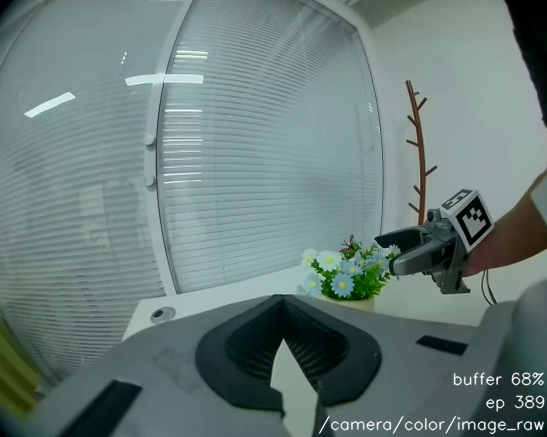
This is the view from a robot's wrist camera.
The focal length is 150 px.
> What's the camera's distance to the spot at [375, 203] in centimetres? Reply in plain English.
Roughly 76.0 cm from the viewpoint.
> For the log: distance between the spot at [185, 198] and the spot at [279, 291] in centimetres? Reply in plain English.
Straight line: 37.7 cm.
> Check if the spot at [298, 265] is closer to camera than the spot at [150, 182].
no
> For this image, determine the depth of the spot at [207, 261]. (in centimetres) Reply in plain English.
Somewhere near 41.6 cm.
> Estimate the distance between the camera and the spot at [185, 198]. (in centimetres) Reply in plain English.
Depth: 36.7 cm.
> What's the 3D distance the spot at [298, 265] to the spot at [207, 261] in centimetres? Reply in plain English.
~33.2 cm
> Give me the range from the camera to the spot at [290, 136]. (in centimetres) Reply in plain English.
47.7 cm.
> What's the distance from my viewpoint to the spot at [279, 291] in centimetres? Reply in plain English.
43.0 cm, roughly.
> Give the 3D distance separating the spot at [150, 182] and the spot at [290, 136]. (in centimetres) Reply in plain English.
About 44.0 cm apart.
